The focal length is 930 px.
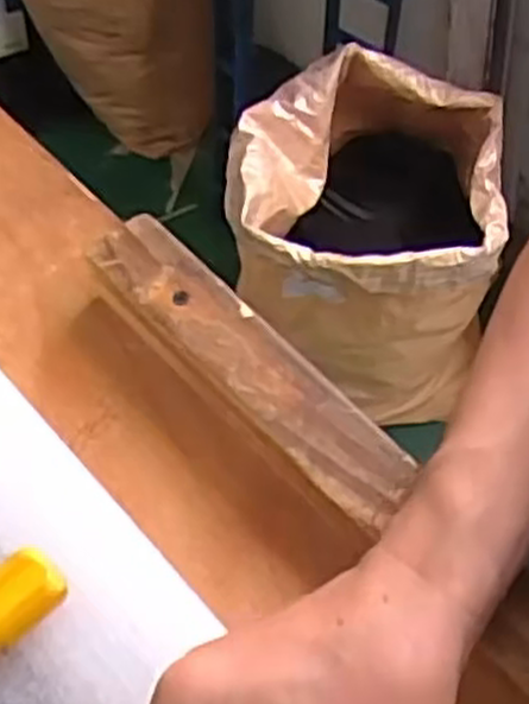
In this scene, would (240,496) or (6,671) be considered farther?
(240,496)

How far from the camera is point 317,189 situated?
3.914 ft

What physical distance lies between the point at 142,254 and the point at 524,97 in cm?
101.8

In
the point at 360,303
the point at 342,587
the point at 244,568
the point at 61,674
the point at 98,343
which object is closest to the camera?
the point at 342,587

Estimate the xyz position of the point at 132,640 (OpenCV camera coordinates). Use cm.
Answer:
(-5.0, 11.1, 37.0)

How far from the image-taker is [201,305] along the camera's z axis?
1.474 ft

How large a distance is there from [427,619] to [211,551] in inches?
7.02

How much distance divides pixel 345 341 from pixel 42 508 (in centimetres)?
84.5

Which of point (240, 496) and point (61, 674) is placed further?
point (240, 496)

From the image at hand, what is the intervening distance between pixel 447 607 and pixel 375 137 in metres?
1.17

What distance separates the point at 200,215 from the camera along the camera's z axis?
1.80m

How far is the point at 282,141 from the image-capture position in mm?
1153

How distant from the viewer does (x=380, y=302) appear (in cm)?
111.5

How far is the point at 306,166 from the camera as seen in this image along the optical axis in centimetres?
118.1

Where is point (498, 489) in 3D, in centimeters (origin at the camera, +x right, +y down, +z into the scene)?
(7.5, 4.4, 29.2)

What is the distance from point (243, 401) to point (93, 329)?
114 mm

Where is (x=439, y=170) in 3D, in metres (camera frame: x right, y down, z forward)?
(0.278, -0.289, 1.451)

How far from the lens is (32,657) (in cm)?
37.3

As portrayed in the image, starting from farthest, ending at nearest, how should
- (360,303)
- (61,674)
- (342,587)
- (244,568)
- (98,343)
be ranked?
(360,303), (98,343), (244,568), (61,674), (342,587)

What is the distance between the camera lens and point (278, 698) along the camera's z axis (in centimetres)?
26.5

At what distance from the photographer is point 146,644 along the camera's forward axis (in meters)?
0.37

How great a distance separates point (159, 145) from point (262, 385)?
144.6 cm
